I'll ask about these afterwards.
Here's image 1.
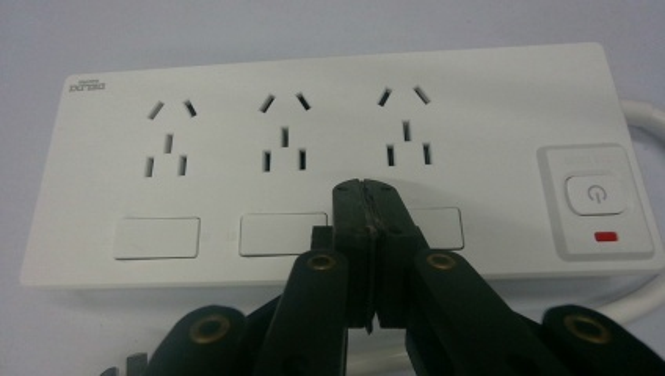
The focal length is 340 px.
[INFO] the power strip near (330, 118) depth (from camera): 12.6 centimeters
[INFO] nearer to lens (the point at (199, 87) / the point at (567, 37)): the point at (199, 87)
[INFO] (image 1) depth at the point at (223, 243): 11.5 centimeters
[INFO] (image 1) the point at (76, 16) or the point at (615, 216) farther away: the point at (76, 16)
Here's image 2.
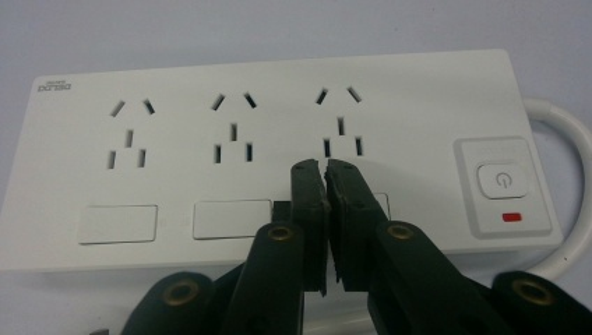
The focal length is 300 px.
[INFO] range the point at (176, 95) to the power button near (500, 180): 13.5 centimeters
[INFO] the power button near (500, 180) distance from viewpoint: 11.3 centimeters
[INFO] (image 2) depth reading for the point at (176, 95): 13.1 centimeters
